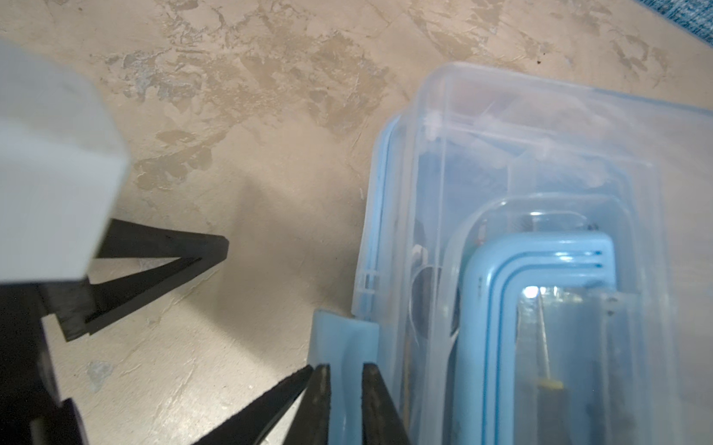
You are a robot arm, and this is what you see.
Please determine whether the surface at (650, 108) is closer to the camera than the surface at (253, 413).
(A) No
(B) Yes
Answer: (A) No
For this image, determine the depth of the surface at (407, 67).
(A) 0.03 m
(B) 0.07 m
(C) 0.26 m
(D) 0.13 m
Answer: (C) 0.26 m
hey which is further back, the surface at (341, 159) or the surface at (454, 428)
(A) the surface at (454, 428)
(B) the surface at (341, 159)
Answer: (B) the surface at (341, 159)
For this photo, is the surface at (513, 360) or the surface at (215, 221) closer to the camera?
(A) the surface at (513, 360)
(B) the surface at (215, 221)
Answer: (A) the surface at (513, 360)
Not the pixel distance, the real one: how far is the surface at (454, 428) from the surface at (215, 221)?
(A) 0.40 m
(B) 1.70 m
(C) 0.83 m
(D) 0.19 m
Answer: (D) 0.19 m
